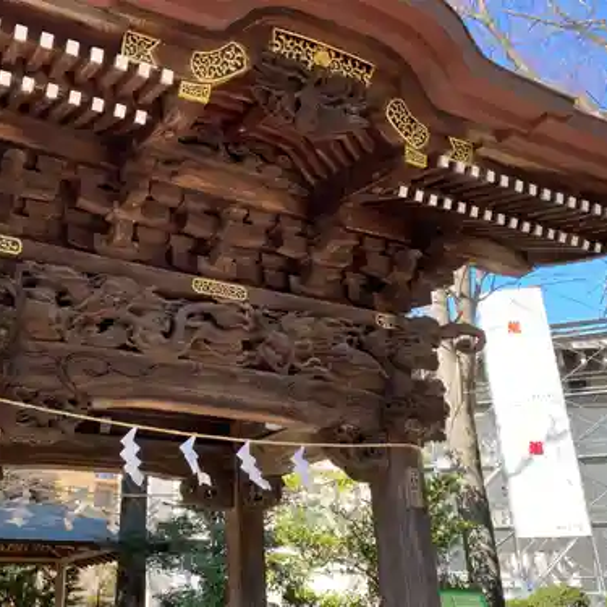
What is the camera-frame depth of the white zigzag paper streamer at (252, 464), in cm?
429.3
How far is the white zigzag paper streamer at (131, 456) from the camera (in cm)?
383.2
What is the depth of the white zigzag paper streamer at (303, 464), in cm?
453.9
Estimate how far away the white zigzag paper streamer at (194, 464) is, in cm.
410.2
